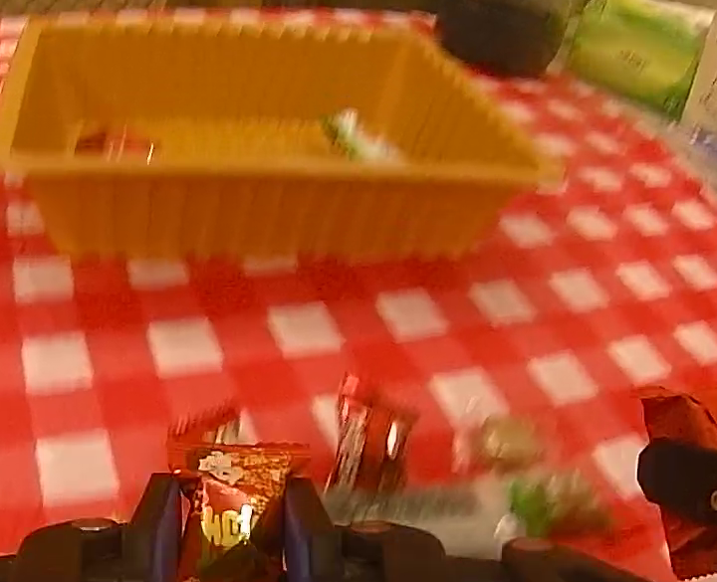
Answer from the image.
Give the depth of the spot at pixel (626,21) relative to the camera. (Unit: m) Around 0.706 m.
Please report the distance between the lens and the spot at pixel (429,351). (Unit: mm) Around 341 mm.
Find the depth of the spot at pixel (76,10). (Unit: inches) Around 44.3 in.
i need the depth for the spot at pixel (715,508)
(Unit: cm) Around 18.0 cm.
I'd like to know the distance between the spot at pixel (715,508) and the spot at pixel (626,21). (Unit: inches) Around 25.6 in.
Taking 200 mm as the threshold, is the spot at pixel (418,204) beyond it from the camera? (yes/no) Yes.
